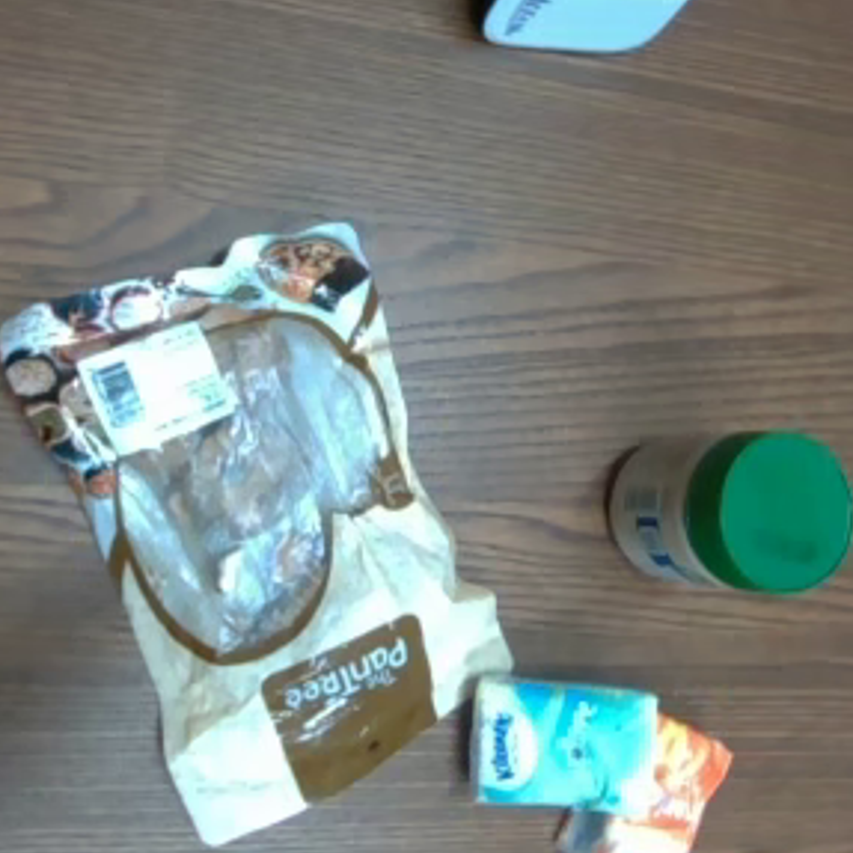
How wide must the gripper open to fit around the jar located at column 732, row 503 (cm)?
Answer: 6.0
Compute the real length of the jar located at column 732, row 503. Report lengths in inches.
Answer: 3.9
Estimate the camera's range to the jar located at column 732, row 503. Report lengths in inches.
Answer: 14.8
